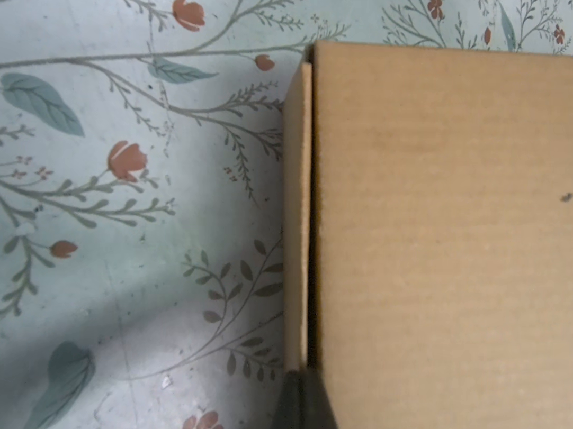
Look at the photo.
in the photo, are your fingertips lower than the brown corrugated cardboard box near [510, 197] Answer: Yes.
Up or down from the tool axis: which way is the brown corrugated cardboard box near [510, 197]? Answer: Move the gripper up.
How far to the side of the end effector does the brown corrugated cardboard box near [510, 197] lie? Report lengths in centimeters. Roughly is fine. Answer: 6 centimeters to the right, more or less.
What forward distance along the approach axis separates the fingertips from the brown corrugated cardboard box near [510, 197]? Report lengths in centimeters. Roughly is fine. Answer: Around 3 centimeters forward.
